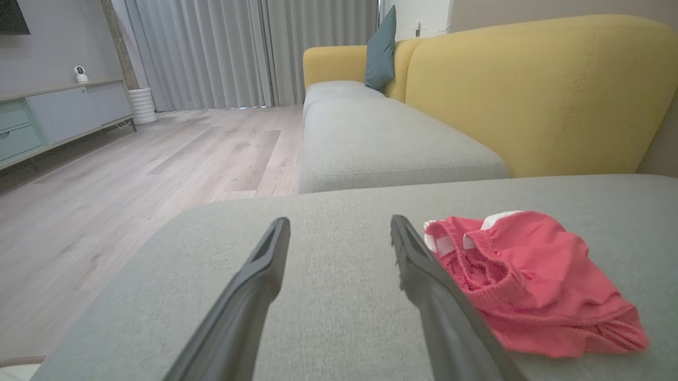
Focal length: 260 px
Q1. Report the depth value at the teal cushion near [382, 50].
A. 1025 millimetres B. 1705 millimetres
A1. B.

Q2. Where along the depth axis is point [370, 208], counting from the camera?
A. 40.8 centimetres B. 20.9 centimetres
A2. A.

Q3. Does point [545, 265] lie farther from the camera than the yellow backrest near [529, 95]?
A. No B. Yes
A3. A.

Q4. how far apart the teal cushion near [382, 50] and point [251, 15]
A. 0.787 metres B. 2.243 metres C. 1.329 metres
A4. B.

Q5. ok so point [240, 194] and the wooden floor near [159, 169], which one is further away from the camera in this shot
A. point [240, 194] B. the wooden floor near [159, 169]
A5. B.

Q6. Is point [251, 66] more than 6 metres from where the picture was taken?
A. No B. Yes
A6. A.

